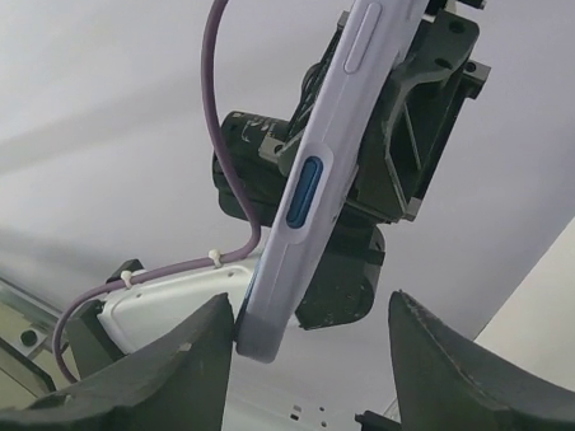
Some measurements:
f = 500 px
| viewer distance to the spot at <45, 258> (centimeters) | 82 |
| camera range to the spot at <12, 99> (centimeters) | 76 |
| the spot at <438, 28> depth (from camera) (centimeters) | 22 |
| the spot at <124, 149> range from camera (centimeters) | 76 |
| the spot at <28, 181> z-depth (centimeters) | 79 |
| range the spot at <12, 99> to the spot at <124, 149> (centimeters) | 18 |
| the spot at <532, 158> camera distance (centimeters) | 69 |
